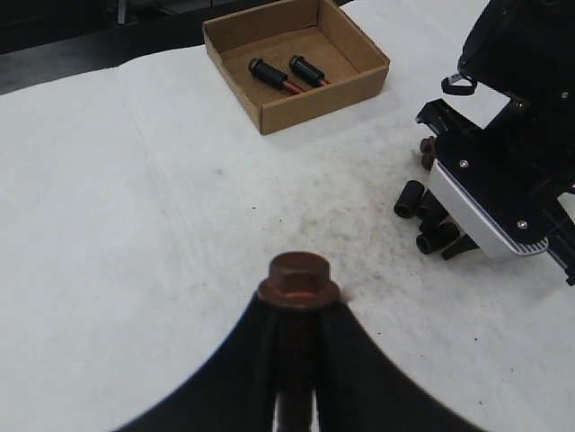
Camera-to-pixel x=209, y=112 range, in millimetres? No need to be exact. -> 476 mm
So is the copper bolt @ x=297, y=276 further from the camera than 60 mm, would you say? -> yes
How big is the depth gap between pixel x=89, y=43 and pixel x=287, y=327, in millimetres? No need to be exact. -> 431 mm
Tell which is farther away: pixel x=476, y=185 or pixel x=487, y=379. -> pixel x=487, y=379
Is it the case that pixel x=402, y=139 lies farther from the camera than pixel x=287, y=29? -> no
